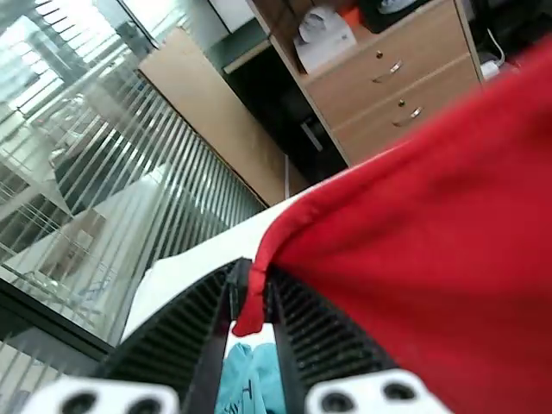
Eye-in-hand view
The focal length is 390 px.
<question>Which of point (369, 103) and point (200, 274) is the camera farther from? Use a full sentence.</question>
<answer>Of the pair point (369, 103) and point (200, 274), the one farther out is point (369, 103).</answer>
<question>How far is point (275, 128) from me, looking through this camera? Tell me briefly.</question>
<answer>The depth of point (275, 128) is 2047 mm.</answer>
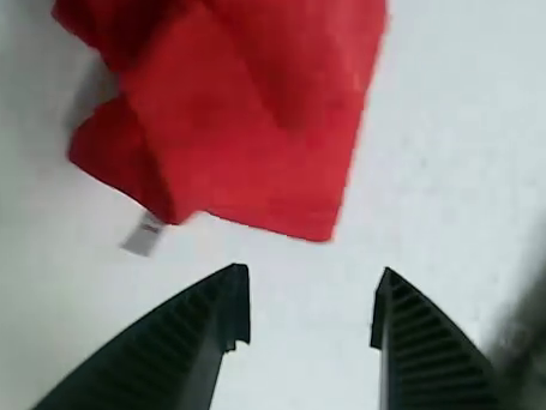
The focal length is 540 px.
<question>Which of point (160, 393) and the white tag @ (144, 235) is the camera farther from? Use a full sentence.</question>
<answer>Of the pair point (160, 393) and the white tag @ (144, 235), the one farther out is the white tag @ (144, 235).</answer>
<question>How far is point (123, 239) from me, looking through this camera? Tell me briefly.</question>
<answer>The depth of point (123, 239) is 240 mm.</answer>
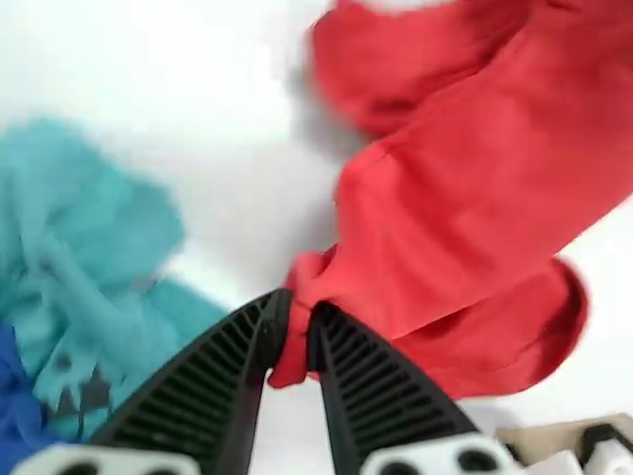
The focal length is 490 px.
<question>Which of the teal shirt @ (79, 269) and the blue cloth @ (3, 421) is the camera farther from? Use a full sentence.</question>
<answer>Of the pair the teal shirt @ (79, 269) and the blue cloth @ (3, 421), the one farther out is the blue cloth.</answer>
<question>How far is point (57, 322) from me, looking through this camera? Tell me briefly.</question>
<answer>The depth of point (57, 322) is 261 mm.</answer>
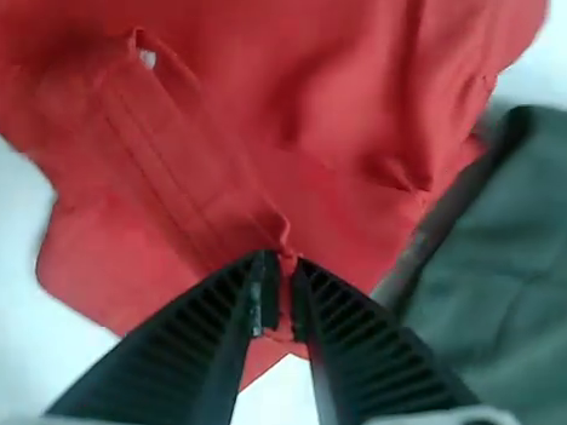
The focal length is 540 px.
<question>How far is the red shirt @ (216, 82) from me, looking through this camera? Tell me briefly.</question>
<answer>The depth of the red shirt @ (216, 82) is 204 mm.</answer>
